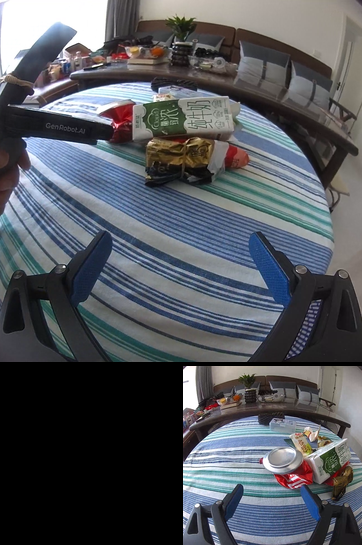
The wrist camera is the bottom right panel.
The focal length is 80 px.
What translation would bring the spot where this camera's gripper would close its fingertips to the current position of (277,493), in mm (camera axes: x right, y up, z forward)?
(11, -21, 5)

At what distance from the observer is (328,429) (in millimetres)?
744

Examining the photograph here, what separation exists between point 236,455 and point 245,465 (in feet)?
0.138

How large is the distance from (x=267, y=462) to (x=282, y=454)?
27 millimetres

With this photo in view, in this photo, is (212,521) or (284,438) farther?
(284,438)

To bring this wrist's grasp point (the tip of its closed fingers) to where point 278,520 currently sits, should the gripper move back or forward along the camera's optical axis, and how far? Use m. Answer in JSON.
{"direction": "back", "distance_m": 0.028}

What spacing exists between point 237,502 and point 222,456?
15.0 centimetres

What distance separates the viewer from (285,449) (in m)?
0.140

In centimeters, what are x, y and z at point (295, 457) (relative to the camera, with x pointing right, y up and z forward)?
(3.4, -0.3, 12.0)

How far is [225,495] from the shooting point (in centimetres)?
12.3

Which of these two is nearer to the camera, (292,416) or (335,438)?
(335,438)

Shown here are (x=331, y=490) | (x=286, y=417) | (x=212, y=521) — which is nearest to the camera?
(x=212, y=521)

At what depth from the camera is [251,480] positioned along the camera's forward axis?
149 millimetres

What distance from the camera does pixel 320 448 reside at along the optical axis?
0.584ft

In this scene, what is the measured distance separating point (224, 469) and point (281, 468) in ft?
0.419

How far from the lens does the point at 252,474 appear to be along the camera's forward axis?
15.9cm

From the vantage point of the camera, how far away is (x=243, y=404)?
0.576 m

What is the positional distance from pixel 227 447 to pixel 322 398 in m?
3.571

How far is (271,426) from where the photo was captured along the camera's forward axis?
0.273 metres

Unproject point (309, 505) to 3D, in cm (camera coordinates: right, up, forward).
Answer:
(4.2, -5.5, 7.6)

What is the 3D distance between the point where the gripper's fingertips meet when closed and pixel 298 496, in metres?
0.055

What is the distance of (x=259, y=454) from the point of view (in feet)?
0.654

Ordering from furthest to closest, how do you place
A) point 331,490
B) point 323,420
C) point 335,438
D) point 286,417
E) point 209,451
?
1. point 323,420
2. point 286,417
3. point 335,438
4. point 209,451
5. point 331,490

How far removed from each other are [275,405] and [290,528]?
579 mm

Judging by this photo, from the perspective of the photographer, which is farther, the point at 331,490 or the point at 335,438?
the point at 335,438

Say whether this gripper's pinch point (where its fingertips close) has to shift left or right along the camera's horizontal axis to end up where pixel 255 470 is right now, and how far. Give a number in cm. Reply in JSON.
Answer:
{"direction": "left", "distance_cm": 3.4}

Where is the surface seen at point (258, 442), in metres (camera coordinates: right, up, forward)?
(-0.039, 0.037, 0.236)
